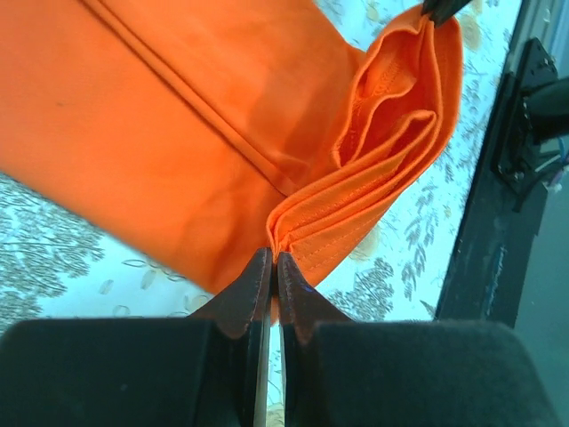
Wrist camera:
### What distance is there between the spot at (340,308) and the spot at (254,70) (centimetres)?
roughly 16.8 centimetres

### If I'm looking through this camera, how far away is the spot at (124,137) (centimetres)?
About 17.6 centimetres.

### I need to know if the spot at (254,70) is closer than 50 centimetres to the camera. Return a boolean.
True

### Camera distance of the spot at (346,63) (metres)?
The depth is 0.250 metres.

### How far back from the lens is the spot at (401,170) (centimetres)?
That's 15.6 centimetres.

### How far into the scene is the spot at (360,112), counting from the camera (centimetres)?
That's 16.7 centimetres.

